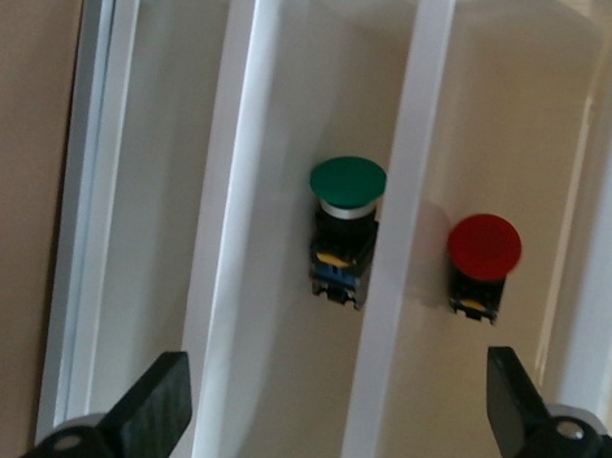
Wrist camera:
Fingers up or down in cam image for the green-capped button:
Up
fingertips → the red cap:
0.124 meters
